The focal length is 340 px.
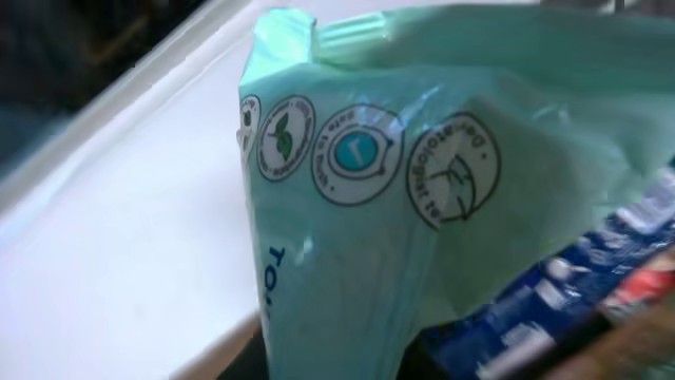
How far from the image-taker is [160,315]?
0.468 metres

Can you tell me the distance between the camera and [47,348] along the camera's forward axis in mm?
416

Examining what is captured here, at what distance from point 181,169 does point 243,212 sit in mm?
88

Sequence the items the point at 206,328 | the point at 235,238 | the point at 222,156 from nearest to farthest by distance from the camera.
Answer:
the point at 222,156 → the point at 235,238 → the point at 206,328

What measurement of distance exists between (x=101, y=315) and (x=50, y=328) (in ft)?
0.171

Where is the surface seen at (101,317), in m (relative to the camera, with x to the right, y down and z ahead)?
(-0.300, 0.160, 0.427)

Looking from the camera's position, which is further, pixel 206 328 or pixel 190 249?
pixel 206 328

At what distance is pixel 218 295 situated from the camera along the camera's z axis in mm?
495

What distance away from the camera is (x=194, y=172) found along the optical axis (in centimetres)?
40.1

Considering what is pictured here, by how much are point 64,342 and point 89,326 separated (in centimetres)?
3.3

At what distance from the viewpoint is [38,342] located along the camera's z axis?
1.334ft

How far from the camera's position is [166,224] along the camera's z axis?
1.329 ft

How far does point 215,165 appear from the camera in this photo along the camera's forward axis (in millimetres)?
403

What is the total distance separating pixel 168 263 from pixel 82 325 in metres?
0.129

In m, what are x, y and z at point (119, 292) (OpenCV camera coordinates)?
(-0.273, 0.127, 0.421)

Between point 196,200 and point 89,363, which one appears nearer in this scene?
point 196,200

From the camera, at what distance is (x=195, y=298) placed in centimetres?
47.9
